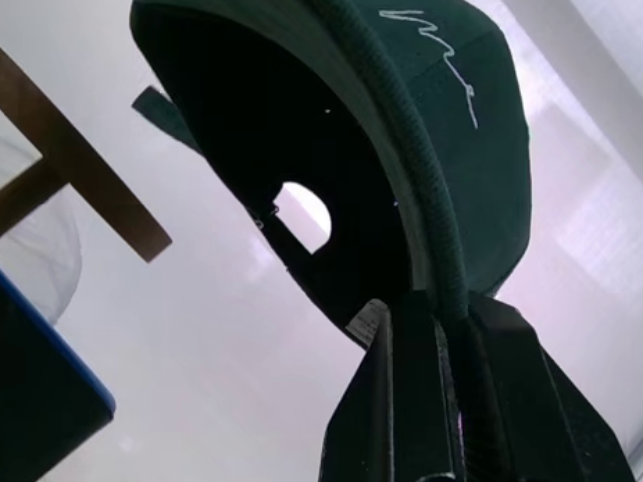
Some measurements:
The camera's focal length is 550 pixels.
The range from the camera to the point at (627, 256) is 31 inches.
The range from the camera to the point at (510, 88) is 7 inches.
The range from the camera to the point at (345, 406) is 3 inches.
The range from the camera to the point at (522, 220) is 7 inches.
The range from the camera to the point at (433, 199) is 3 inches.
